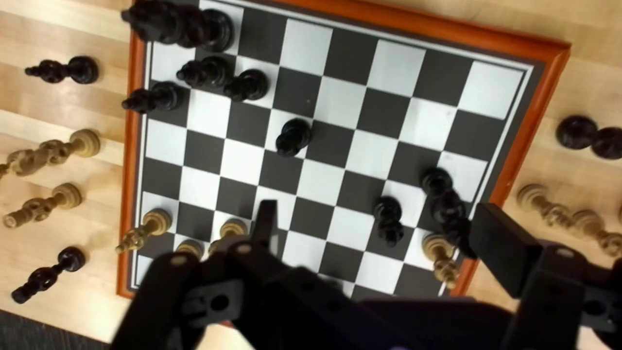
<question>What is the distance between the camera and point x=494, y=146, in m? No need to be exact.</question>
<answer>approx. 0.31 m</answer>
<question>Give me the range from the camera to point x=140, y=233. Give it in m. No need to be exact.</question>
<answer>approx. 0.33 m</answer>
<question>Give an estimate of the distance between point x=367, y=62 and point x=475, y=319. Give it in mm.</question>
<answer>approx. 256 mm</answer>
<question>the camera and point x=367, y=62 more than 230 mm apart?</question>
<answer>yep</answer>
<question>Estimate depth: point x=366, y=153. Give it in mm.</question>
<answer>approx. 328 mm</answer>
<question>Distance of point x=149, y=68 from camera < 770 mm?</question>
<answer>yep</answer>
